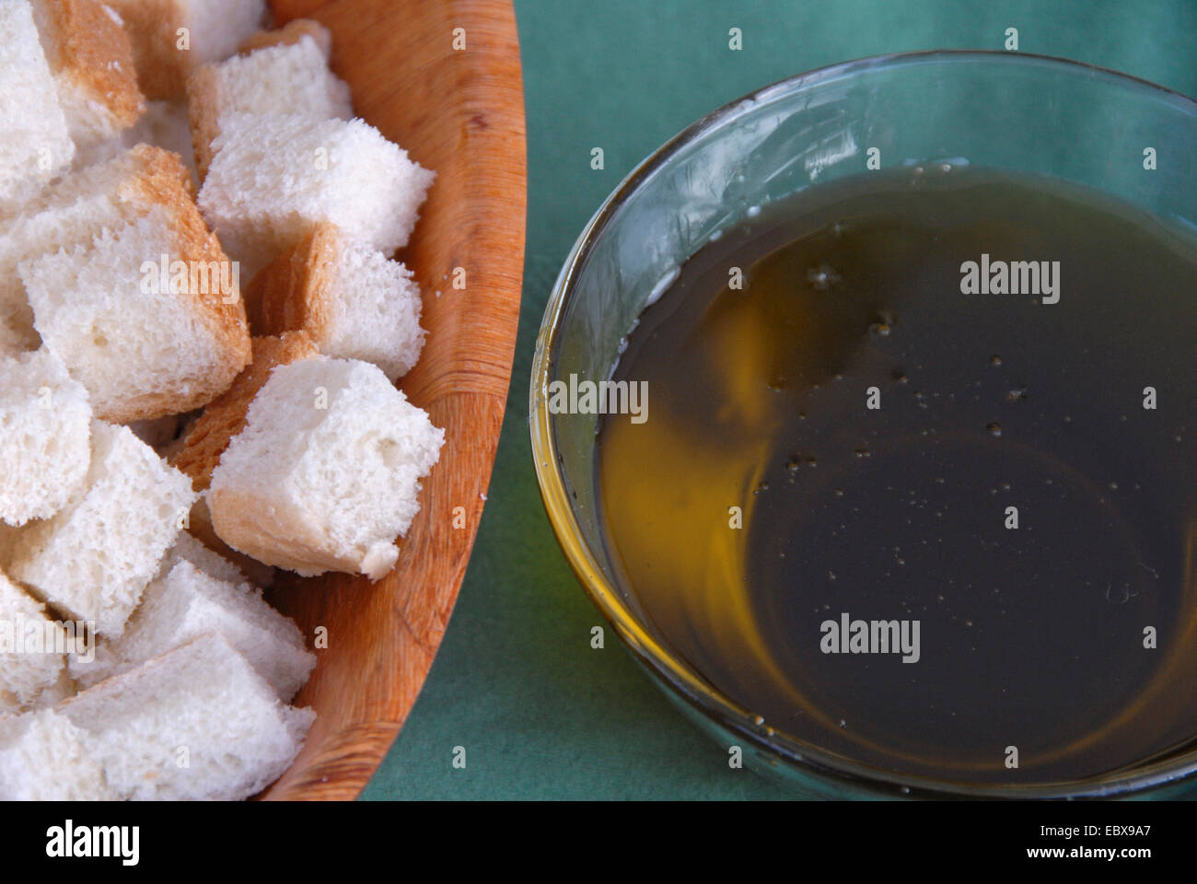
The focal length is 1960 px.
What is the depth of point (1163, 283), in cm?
23.8
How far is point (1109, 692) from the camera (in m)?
0.21
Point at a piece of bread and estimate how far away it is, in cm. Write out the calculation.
Pixel: (190, 727)
Edge pixels: (58, 711), (307, 727)
Apparent size = √((307 - 58)² + (727 - 711)²) = 250 px
True size ≈ 2.7 cm
Distance from the camera = focal length · true size / apparent size = 1960 · 2.7 / 250 = 21.2 cm
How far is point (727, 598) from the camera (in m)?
0.22
